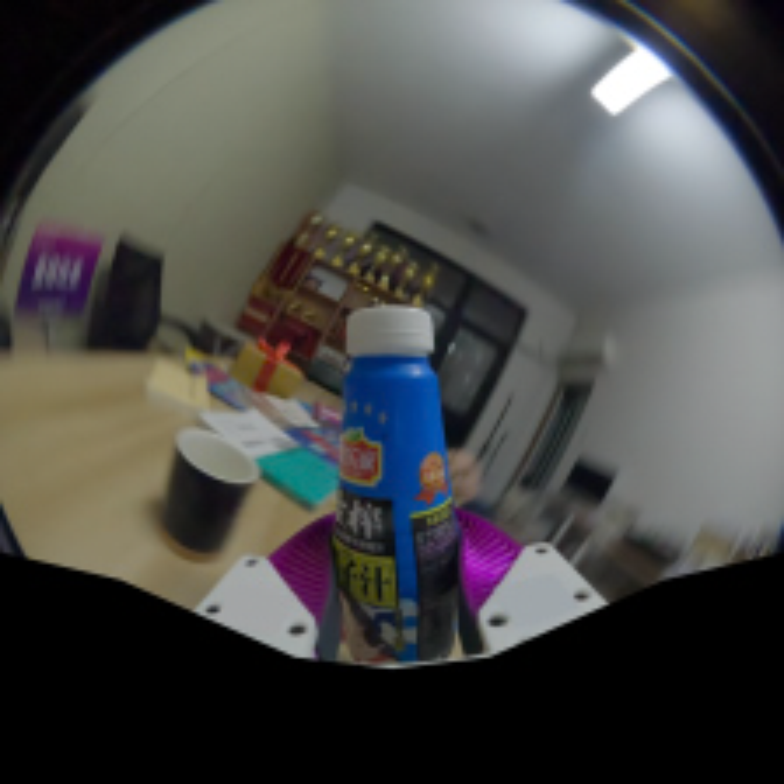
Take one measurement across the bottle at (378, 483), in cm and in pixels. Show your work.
Actual span ≈ 3.6 cm
Edge pixels: (341, 483), (449, 483)
Span in pixels = 449 - 341 = 108 px
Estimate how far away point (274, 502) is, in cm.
38.5
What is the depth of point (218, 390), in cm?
63.6
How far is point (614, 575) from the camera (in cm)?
148.2
